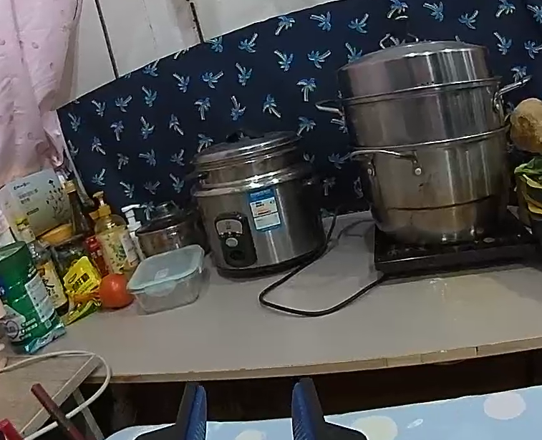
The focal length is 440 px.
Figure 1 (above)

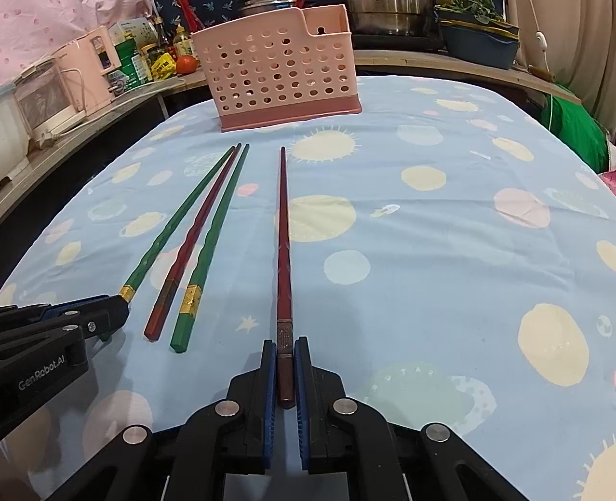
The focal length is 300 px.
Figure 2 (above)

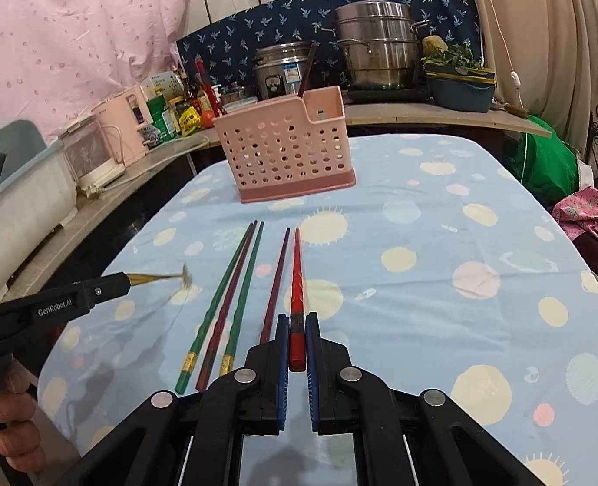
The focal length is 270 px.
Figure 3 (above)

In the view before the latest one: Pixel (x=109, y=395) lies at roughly 11.6 cm from the camera.
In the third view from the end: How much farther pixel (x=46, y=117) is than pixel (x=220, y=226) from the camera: 29.5 cm.
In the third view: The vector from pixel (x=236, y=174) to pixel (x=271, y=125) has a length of 10.1 cm.
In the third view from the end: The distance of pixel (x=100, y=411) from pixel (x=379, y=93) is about 72.7 cm.
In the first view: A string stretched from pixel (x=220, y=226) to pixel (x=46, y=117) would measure 69.9 cm.
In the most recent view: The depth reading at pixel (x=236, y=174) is 40.4 cm.
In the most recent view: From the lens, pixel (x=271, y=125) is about 34.3 cm away.
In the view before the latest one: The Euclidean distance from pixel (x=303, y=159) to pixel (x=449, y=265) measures 16.3 cm.
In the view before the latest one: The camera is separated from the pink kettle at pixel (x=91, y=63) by 53.1 cm.
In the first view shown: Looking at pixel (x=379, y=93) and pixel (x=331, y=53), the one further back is pixel (x=331, y=53).
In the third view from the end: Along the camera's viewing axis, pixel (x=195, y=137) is 113.9 cm out.
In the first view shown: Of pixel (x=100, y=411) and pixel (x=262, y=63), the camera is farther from pixel (x=262, y=63).
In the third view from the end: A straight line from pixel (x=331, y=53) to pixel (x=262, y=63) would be 16.7 cm long.
